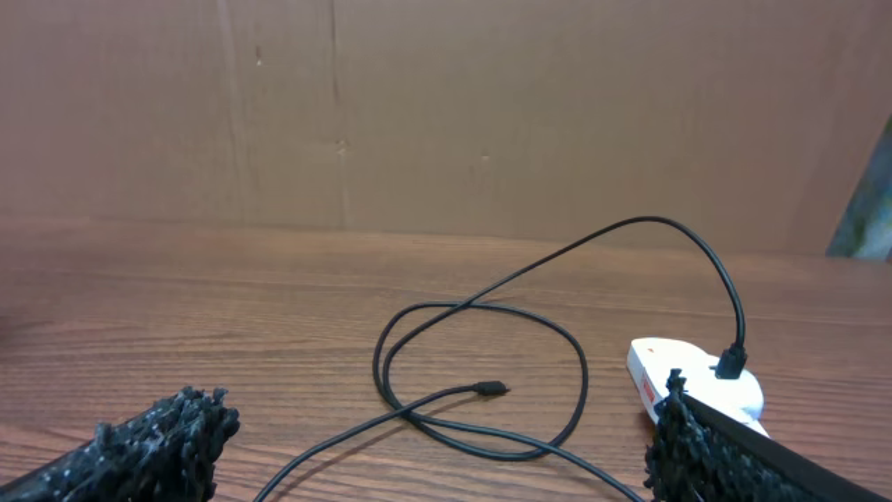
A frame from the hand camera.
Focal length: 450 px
Input: Would the white adapter mostly fit inside a crop of the image's right half?
Output: yes
Input: If this photo were cut into a left photo and a right photo, which one, right or left, would the white adapter mostly fit into?
Output: right
